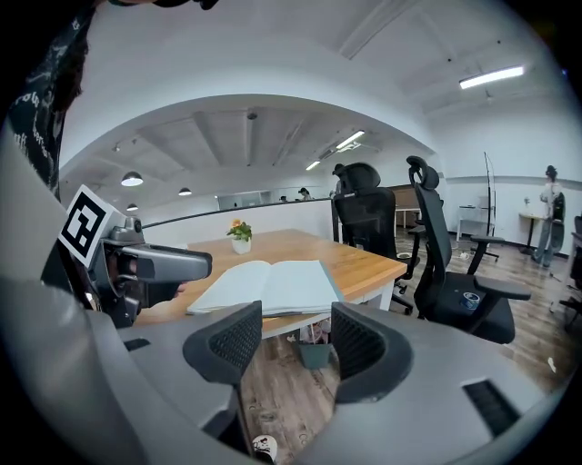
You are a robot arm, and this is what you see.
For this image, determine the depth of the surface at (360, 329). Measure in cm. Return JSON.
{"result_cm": 7.2}
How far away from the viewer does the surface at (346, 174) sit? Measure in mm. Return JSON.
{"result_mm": 798}
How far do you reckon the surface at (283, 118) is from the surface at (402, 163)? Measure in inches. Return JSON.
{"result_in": 142.9}
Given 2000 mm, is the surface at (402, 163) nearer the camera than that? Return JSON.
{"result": false}
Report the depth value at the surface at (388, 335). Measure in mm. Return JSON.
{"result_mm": 52}
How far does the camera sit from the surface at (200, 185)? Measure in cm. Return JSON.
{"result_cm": 474.9}
